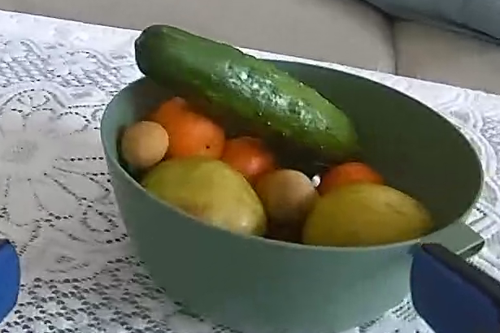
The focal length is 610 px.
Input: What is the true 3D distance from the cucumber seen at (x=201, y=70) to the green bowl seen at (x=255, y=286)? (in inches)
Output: 4.8 inches.
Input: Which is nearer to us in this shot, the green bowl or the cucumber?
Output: The green bowl.
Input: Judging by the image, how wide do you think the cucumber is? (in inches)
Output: 1.4 inches.
